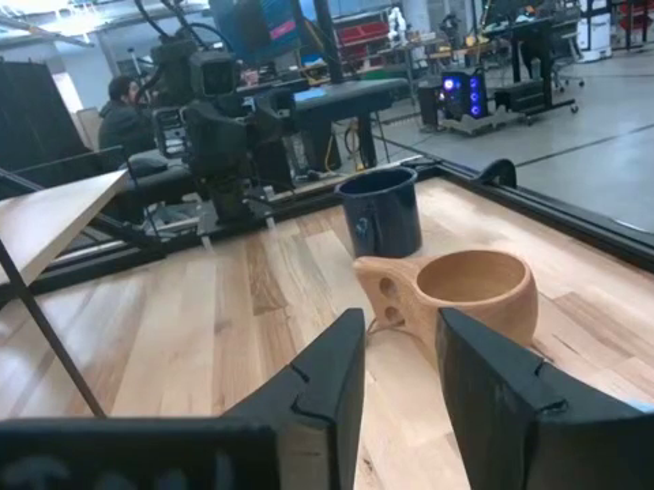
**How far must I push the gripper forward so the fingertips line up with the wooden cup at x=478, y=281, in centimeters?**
23.9

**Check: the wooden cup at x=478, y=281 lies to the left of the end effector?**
No

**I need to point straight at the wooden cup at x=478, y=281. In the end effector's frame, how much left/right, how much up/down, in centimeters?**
right by 9.1; down by 10.0

